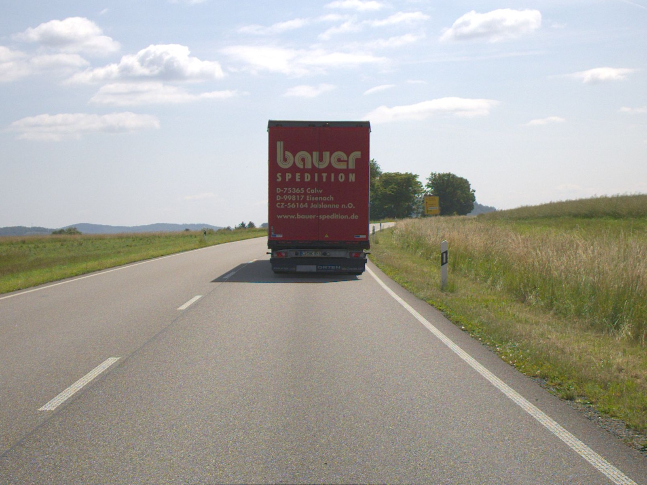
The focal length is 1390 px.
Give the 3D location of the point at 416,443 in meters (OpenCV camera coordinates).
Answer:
(0.63, 1.36, 9.44)

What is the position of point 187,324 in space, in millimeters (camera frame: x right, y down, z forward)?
(-1914, 1140, 19442)

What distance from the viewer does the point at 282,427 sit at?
395 inches

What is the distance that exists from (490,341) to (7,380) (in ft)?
22.6

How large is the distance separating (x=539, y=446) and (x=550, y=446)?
97mm

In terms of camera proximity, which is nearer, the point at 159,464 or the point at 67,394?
the point at 159,464

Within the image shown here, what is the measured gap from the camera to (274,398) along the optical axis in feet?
38.5

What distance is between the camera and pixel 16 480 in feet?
26.0

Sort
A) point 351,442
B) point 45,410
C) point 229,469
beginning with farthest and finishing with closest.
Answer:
point 45,410 > point 351,442 > point 229,469

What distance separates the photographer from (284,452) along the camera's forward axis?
8919 millimetres

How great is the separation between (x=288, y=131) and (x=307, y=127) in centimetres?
51

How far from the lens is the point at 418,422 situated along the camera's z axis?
10.4 meters

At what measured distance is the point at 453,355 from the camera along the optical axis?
15.6m

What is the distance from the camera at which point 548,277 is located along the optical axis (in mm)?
25344

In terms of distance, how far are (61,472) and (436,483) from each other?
87.0 inches

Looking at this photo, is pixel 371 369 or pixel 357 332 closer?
pixel 371 369

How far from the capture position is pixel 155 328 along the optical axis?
61.6 feet

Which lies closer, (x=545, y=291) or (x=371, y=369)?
(x=371, y=369)

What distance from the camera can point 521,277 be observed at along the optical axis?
28.4 m

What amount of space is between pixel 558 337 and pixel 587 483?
9.53 metres

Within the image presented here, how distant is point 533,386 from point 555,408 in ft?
4.84

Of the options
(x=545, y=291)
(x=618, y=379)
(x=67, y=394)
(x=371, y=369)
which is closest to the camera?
(x=67, y=394)

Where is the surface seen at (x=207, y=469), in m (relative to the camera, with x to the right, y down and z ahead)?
(-0.70, 1.37, 8.38)
